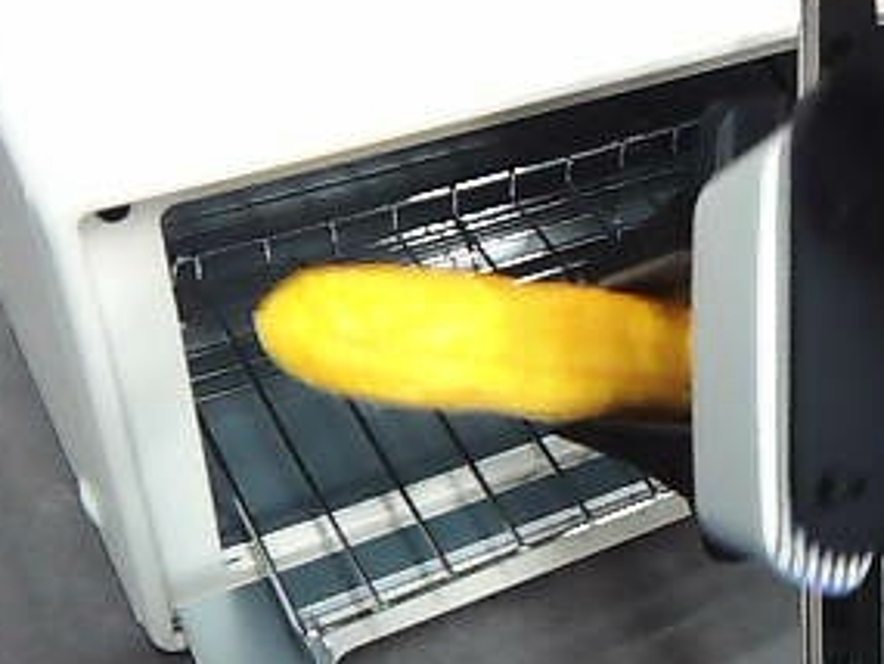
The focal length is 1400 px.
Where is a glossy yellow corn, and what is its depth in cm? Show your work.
Pixel: (410, 336)
Edge pixels: (466, 409), (481, 273)
Size in pixels = sqrt((481 - 466)**2 + (409 - 273)**2) = 137 px
Actual size ~ 2.4 cm
Distance = focal length * actual size / size in pixels = 1400 * 2.4 / 137 = 24.5 cm
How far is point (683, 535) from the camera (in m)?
0.517
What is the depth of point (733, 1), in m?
0.368
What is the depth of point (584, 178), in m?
0.585
